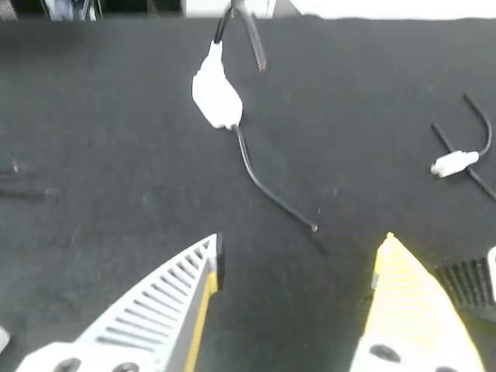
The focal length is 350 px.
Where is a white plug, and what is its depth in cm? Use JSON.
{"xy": [215, 97], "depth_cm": 30.9}
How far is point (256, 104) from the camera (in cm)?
33.9
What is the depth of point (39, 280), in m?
0.209
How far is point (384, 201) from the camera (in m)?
0.288
